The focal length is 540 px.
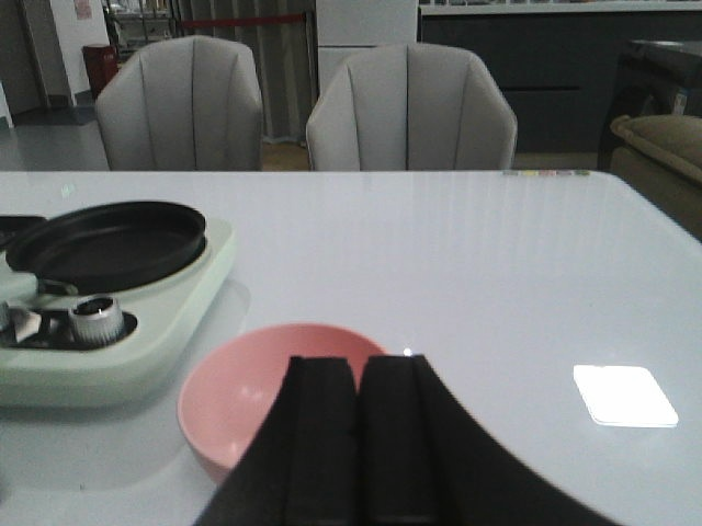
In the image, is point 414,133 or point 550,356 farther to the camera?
point 414,133

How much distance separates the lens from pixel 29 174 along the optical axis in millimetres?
945

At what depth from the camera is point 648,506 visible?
0.320m

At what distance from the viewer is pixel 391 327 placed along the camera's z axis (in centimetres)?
50.0

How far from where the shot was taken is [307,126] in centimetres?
126.1

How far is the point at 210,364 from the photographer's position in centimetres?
35.8

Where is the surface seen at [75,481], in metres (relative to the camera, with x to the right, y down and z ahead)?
(-0.172, 0.146, 0.344)

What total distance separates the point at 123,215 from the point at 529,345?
0.418 metres

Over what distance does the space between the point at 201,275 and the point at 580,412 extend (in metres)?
0.316

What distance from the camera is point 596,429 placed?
378 millimetres

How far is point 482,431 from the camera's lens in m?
0.086

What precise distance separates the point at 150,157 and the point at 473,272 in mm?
1337

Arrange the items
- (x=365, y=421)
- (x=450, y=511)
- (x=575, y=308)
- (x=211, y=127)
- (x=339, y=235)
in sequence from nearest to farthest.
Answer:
(x=450, y=511), (x=365, y=421), (x=575, y=308), (x=339, y=235), (x=211, y=127)

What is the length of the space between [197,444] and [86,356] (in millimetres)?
109

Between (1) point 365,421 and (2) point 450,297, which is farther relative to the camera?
(2) point 450,297

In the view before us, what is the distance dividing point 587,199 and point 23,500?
75.5 cm

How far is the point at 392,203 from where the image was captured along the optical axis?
799 mm

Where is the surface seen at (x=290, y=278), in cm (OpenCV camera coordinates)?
(-6.3, 3.1, 58.8)

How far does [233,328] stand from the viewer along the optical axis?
498 millimetres

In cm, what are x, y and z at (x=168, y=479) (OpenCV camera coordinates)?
(-11.4, 14.5, 34.6)

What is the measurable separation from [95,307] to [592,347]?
397 mm

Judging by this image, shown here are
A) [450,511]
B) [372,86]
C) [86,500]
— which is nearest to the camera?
[450,511]

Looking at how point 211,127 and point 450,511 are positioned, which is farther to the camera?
point 211,127
